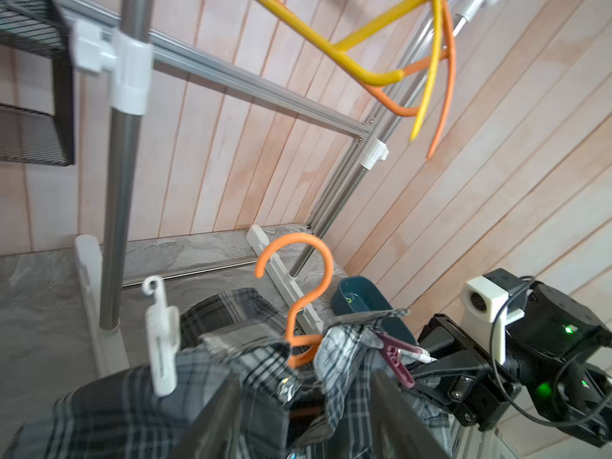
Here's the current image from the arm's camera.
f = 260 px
Distance between end-effector fingertips and the white clothespin seen at column 163, row 316?
Answer:
Something like 13.4 centimetres.
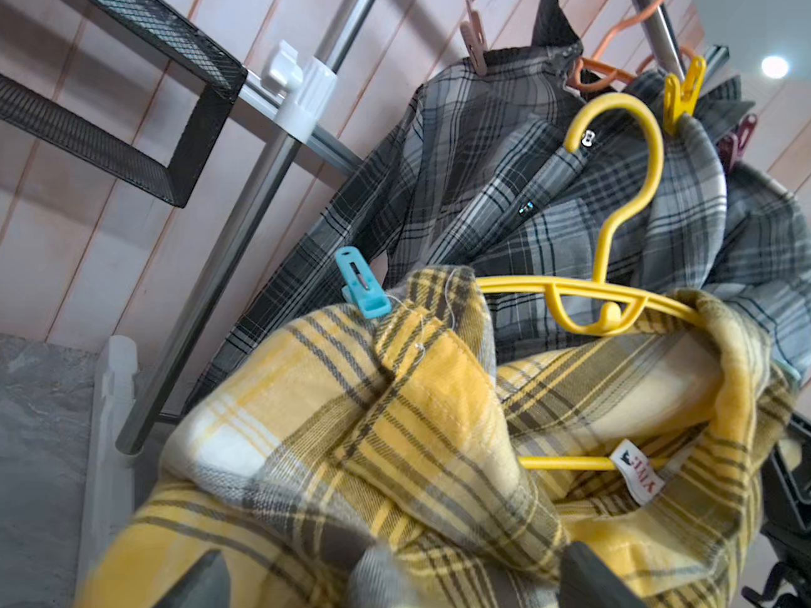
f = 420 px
Distance between end-effector fingertips and the yellow clothespin seen at column 679, row 91?
Answer:
Something like 37.8 centimetres.
